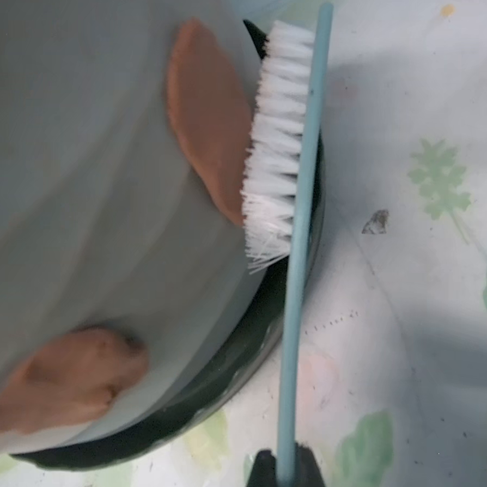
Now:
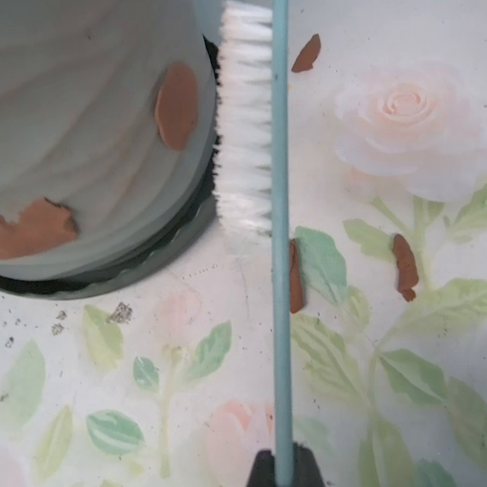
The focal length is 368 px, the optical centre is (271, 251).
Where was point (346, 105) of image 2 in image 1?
out of view
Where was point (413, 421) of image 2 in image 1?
out of view
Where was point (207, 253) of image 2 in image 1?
[340, 293]
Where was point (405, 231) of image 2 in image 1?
out of view
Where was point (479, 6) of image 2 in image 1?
out of view
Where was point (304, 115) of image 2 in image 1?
[483, 51]
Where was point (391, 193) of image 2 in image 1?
out of view
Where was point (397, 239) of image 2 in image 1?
out of view
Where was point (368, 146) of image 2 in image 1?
out of view
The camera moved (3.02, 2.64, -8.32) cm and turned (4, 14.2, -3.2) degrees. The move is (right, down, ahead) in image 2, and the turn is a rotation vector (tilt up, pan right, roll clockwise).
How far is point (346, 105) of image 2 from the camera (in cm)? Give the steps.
Same point in image 1: out of view, so can't triangulate
Depth ≈ 26.9 cm
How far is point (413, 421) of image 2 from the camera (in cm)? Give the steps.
Same point in image 1: out of view, so can't triangulate
Depth ≈ 18.9 cm
